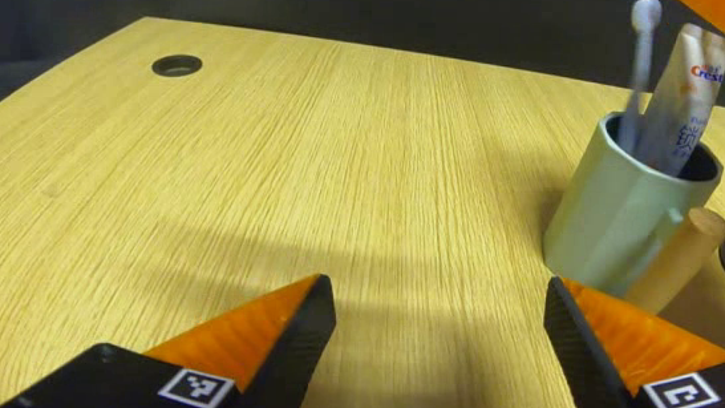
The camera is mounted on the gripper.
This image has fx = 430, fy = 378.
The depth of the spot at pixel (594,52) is 17.9 inches.
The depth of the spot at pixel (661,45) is 16.7 inches.
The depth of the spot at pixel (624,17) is 16.0 inches.
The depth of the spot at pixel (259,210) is 10.9 inches.
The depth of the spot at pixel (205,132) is 13.2 inches.
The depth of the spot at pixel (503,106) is 16.2 inches.
